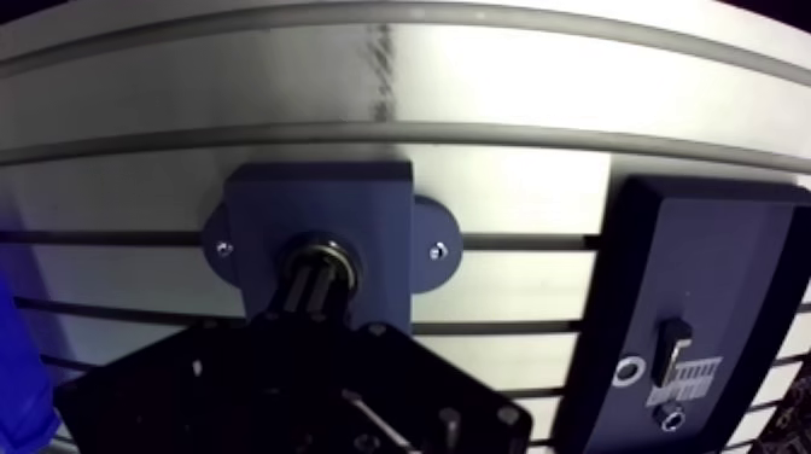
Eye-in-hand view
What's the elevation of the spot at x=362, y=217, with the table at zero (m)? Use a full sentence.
Measured up from the table, the spot at x=362, y=217 is at 0.023 m.
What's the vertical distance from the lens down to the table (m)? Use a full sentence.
The camera is 0.187 m above the table.
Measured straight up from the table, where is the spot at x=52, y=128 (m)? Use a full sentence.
Measured up from the table, the spot at x=52, y=128 is at 0.000 m.
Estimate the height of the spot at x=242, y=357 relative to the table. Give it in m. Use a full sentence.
The spot at x=242, y=357 is 0.098 m above the table.
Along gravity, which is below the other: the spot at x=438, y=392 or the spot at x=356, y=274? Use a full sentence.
The one that's lower is the spot at x=356, y=274.
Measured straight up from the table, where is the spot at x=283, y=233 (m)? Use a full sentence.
Relative to the table, the height of the spot at x=283, y=233 is 0.023 m.
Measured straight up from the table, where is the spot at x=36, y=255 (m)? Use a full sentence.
Measured up from the table, the spot at x=36, y=255 is at 0.000 m.
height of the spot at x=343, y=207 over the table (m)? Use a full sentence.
Relative to the table, the height of the spot at x=343, y=207 is 0.023 m.
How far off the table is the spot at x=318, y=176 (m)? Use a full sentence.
The spot at x=318, y=176 is 0.018 m above the table.
